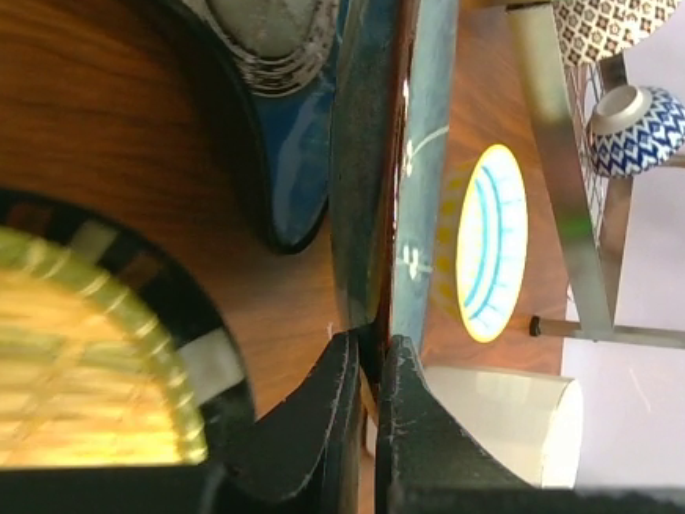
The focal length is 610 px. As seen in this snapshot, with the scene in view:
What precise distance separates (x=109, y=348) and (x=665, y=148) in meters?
0.58

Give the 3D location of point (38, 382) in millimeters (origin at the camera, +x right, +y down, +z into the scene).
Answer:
(-78, 32, 166)

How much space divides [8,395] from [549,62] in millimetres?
352

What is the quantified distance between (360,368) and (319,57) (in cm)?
20.7

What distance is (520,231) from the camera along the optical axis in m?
0.43

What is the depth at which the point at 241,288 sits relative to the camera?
0.27 metres

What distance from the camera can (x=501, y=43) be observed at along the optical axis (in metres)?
0.50

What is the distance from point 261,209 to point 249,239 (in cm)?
4.4

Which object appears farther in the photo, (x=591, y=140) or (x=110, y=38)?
(x=591, y=140)

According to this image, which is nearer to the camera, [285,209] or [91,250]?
[91,250]

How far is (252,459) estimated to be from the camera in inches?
3.05

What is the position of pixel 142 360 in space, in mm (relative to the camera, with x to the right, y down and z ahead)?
(-58, 30, 186)

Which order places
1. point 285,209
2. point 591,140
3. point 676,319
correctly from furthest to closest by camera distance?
1. point 676,319
2. point 591,140
3. point 285,209

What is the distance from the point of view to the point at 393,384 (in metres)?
0.11

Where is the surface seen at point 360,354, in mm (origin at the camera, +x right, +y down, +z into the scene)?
(4, 21, 131)

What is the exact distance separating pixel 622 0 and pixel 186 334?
0.34 metres

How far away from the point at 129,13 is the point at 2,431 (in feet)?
0.45

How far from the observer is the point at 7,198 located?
162 mm

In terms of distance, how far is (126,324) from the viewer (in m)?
0.18

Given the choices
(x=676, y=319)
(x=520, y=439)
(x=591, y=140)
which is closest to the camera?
(x=520, y=439)

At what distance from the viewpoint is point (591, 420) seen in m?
0.80

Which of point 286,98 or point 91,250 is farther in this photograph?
point 286,98

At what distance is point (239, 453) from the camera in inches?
3.22
